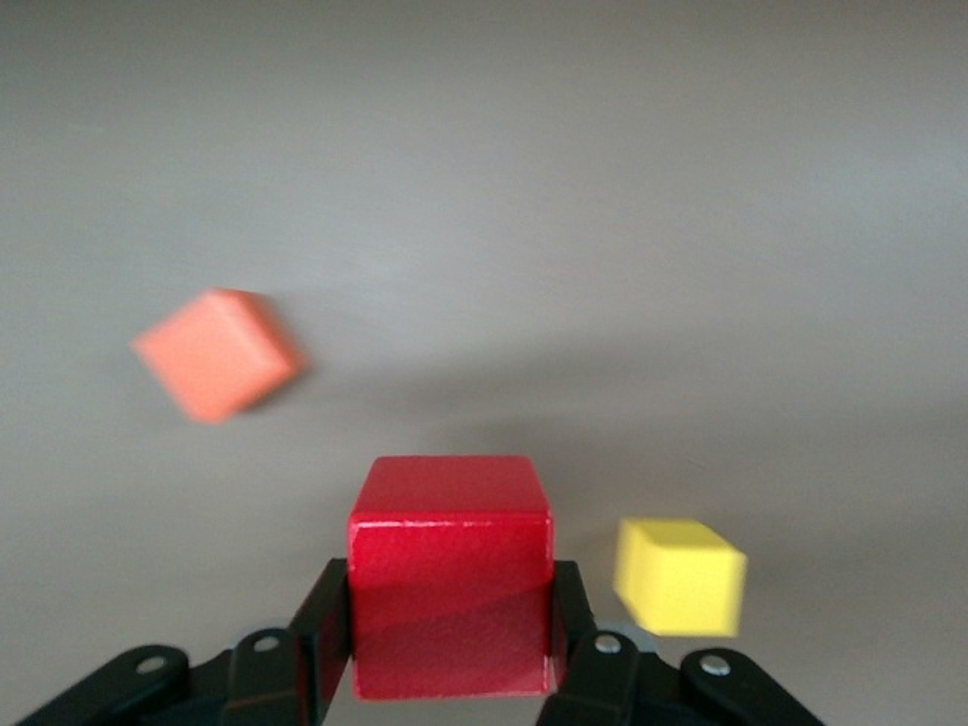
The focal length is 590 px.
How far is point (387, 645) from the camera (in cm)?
14.7
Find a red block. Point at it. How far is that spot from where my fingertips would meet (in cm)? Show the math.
Where the fingertips would meet: at (451, 591), depth: about 16.4 cm
Red block: at (452, 575), depth: about 14.5 cm
Ahead = object depth - fingertip depth = 14.5 - 16.4 = -1.9 cm
Right of the fingertips: about 0.1 cm
Down from the fingertips: about -1.1 cm
Distance = sqrt(ahead^2 + right^2 + down^2) = sqrt((-1.9)^2 + 0.1^2 + (-1.1)^2) = 2.2 cm
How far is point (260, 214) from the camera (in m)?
0.330
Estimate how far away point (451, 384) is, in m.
0.350
